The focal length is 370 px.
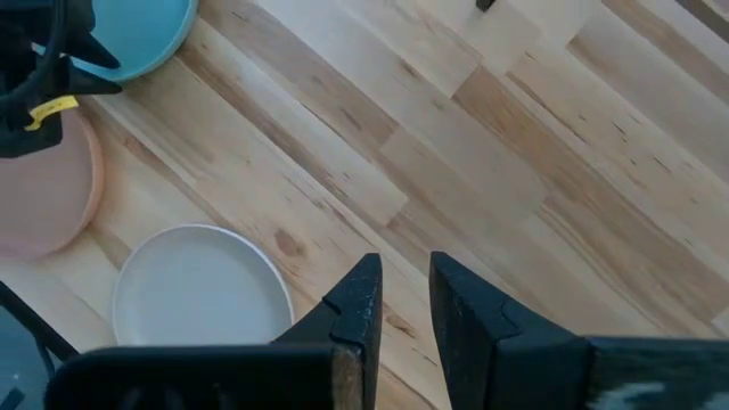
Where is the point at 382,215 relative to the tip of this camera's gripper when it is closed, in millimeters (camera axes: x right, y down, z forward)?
(0, -10, 230)

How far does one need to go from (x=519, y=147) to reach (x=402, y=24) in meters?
0.15

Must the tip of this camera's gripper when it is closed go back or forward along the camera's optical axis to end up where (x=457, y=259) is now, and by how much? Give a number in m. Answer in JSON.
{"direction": "forward", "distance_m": 0.225}

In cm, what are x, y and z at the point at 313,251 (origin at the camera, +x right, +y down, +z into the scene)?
(-5.4, 4.2, 35.1)

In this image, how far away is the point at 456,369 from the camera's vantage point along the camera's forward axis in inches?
3.20

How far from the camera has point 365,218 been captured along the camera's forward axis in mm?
342

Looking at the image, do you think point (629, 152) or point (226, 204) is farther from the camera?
point (226, 204)

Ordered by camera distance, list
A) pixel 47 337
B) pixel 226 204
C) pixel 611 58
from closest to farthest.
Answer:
pixel 611 58, pixel 226 204, pixel 47 337

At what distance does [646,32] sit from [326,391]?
1.248 feet

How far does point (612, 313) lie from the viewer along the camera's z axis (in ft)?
1.05

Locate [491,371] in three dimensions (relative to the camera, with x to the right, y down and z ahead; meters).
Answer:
(0.021, 0.029, 0.064)

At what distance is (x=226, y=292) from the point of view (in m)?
0.36

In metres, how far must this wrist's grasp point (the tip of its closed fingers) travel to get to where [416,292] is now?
0.24

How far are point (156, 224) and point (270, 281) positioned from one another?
133 millimetres

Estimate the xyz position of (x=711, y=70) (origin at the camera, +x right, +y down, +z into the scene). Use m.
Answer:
(0.271, -0.109, 0.293)

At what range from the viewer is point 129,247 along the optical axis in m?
0.38

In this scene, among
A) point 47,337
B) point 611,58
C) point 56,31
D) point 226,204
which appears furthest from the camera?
point 47,337

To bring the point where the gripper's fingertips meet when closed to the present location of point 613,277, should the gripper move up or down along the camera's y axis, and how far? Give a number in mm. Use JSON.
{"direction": "down", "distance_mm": 43}

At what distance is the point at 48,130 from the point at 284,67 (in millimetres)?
184

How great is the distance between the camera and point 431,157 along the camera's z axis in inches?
12.94

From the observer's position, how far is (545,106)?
0.31 meters

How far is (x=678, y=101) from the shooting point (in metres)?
0.30

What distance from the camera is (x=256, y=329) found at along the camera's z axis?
36.4cm

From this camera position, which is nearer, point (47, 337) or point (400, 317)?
point (400, 317)

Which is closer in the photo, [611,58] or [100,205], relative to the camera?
[611,58]

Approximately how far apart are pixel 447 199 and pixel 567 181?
0.10 metres

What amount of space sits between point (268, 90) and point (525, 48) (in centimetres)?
23.0
